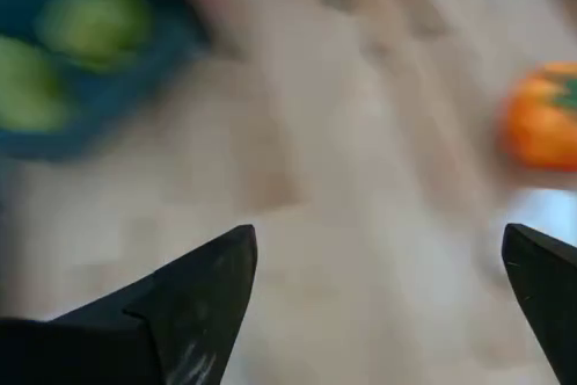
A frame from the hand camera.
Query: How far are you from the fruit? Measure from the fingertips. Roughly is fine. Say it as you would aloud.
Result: Seven inches
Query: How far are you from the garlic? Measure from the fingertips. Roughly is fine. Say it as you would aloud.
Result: Six inches
